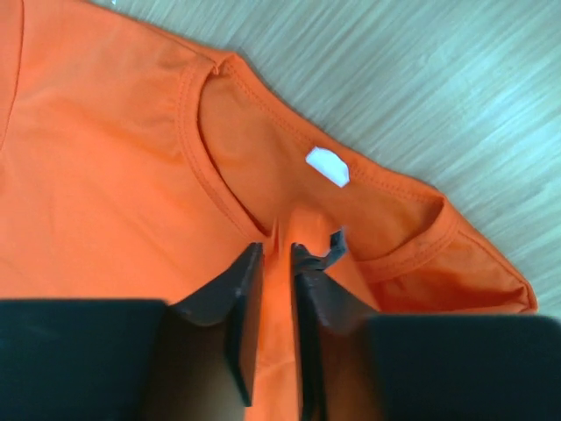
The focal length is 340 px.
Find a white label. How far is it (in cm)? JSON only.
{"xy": [320, 158], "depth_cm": 20.1}
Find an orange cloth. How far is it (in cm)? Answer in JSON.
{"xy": [151, 157], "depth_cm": 23.7}
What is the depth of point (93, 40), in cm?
21.7
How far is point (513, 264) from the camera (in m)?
0.194
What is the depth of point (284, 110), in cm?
19.6
